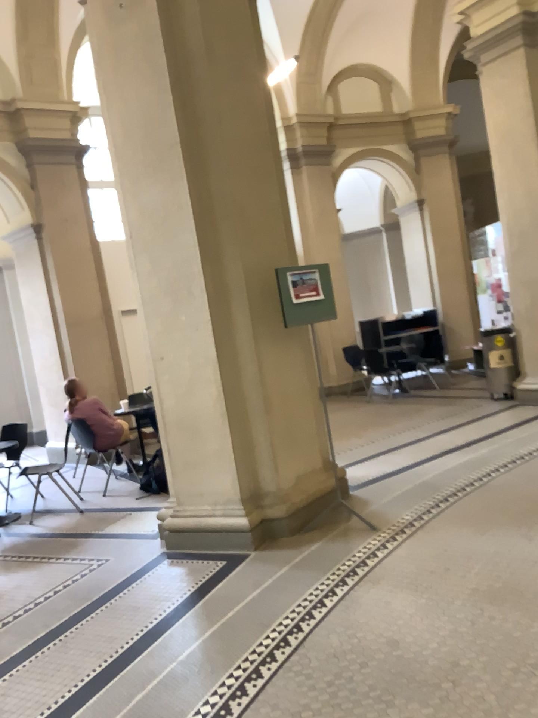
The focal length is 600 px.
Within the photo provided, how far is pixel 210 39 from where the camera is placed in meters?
4.07

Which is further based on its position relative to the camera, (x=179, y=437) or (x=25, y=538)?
(x=25, y=538)

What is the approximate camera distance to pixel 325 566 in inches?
139

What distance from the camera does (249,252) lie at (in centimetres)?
419

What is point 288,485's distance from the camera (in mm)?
4309

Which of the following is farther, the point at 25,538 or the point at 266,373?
the point at 25,538

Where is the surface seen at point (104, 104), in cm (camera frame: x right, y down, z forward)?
(-117, -178, 423)

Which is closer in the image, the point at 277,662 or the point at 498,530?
the point at 277,662

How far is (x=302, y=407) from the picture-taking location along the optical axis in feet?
14.5

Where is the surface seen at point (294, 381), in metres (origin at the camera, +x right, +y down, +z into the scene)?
(0.18, 0.18, 4.39)

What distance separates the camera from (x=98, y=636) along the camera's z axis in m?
3.12

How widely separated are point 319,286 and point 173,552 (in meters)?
2.08

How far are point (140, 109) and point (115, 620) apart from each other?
10.3 ft

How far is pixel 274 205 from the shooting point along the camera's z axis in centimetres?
447

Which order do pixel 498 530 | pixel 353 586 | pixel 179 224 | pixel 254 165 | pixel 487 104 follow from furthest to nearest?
pixel 254 165, pixel 179 224, pixel 498 530, pixel 353 586, pixel 487 104

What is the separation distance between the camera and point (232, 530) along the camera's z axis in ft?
13.3

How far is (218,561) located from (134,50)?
3368 mm

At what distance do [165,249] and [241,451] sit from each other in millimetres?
1476

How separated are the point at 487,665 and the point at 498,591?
1.92ft

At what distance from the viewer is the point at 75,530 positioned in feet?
16.2

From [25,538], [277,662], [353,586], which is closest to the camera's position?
[277,662]

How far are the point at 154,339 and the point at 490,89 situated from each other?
2.84 meters

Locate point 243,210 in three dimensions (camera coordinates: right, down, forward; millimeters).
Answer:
(-183, -1022, 4207)
